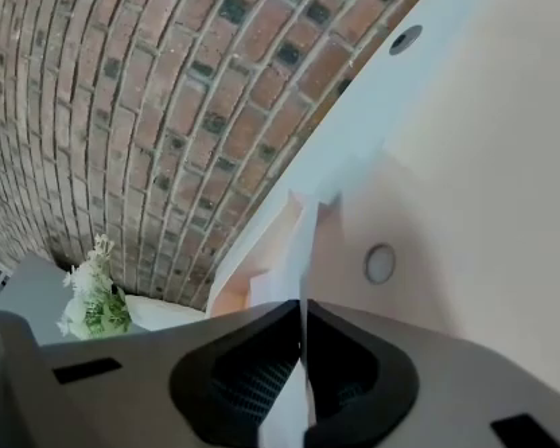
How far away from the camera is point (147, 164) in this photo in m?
0.41

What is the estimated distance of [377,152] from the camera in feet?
0.57

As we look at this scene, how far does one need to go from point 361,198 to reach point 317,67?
269 millimetres

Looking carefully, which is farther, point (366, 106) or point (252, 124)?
point (252, 124)

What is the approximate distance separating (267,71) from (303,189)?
21.4 cm

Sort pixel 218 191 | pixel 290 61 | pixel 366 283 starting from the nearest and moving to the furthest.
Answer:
1. pixel 366 283
2. pixel 290 61
3. pixel 218 191

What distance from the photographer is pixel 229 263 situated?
1.800ft

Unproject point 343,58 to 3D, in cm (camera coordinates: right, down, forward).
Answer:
(10.4, -28.3, 27.0)

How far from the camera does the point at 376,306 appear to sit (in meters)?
0.12

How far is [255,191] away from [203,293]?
1.813 feet

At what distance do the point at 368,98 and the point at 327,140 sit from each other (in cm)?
8.6

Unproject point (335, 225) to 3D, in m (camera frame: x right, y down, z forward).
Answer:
(0.054, 0.002, 0.194)

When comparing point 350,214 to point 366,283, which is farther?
point 350,214

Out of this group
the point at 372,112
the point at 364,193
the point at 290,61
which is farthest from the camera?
the point at 290,61

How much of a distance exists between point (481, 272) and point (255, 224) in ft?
1.39

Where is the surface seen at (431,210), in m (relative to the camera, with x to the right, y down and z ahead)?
(0.094, -0.007, 0.107)

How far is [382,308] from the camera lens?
0.383 ft

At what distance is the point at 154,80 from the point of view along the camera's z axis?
0.29 m

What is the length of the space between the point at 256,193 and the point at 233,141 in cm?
13.0

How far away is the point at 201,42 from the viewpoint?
0.832 ft

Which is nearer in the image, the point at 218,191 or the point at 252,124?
the point at 252,124

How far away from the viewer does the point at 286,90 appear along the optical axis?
0.32 metres

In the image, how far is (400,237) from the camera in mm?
123
